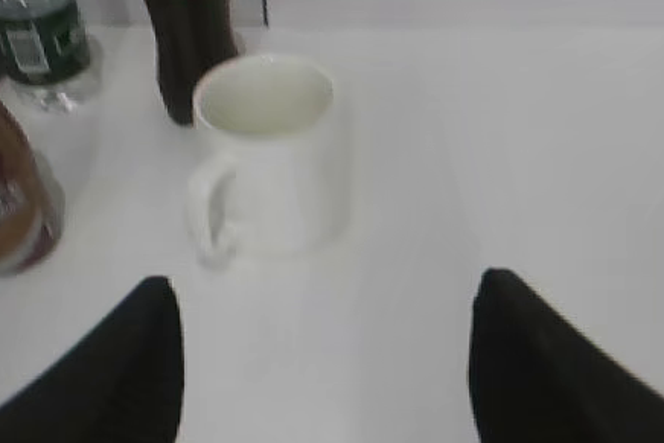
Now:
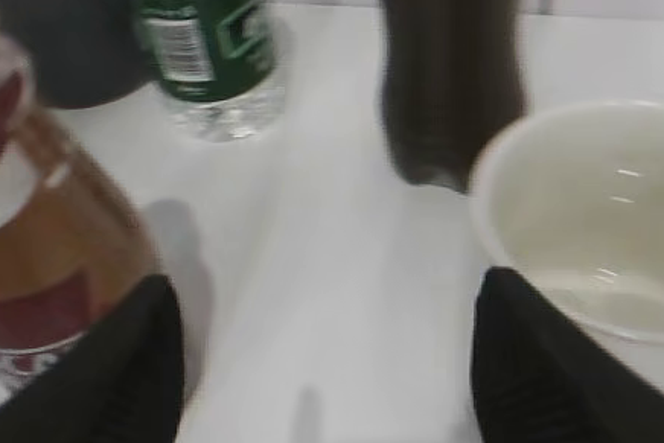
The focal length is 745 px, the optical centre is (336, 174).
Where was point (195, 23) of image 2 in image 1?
[36, 35]
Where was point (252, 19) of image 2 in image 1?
[73, 32]
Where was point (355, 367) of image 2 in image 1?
[153, 217]
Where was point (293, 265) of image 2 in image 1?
[112, 174]
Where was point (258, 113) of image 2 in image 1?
[80, 93]
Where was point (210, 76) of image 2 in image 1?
[47, 69]
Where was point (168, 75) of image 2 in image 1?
[20, 68]
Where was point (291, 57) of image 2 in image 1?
[100, 58]
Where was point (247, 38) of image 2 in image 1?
[70, 43]
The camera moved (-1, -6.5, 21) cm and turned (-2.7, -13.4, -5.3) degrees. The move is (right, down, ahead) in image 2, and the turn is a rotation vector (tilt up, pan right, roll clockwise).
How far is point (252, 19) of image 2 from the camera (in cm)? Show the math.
In image 1: (73, 32)
Lens distortion: small
Without the rotation = (73, 32) rotated by (2.7, 13.4, 5.3) degrees = (270, -12)
Parallax in y = -12 - 19 = -31 px
Pixels from centre = -12 - 174 = -186 px
Depth = (focal length * move down - pixels from centre * move ahead) / parallax = (745 * (-6.5) - (-186) * 21) / (-31) = (-4842.5 - (-3906)) / (-31) = -936.5 / (-31) = 30.2 cm
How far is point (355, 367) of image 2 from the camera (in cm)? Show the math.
In image 1: (153, 217)
Lens distortion: small
Without the rotation = (153, 217) rotated by (2.7, 13.4, 5.3) degrees = (329, 172)
Parallax in y = 172 - 367 = -195 px
Pixels from centre = 172 - 174 = -2 px
Depth = (focal length * move down - pixels from centre * move ahead) / parallax = (745 * (-6.5) - (-2) * 21) / (-195) = (-4842.5 - (-42)) / (-195) = -4800.5 / (-195) = 24.6 cm
